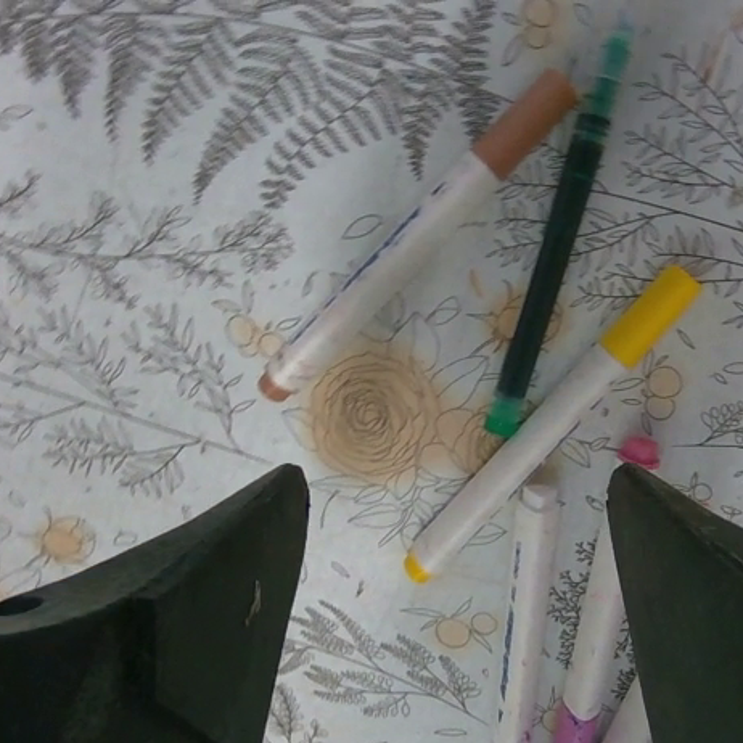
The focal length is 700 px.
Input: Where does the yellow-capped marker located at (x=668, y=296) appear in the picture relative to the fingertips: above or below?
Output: above
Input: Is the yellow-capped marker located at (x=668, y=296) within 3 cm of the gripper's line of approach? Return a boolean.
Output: false
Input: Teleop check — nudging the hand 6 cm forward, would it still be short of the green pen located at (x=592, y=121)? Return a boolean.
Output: true
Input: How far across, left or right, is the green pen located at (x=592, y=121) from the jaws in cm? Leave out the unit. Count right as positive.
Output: 3.6
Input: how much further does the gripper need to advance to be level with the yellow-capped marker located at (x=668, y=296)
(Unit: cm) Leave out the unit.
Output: 6.3
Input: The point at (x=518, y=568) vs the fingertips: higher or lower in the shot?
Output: lower
